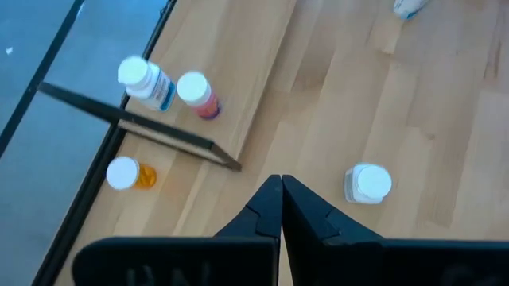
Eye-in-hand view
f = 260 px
How far away does the white bottle @ 149,84 sit from the point where this was shot?
328 millimetres, roughly.
Could a parallel gripper set to 30 millimetres close around the white bottle @ 149,84? True or false?
false
Length of the white bottle @ 149,84 (longest side)?
Estimated 84 millimetres.
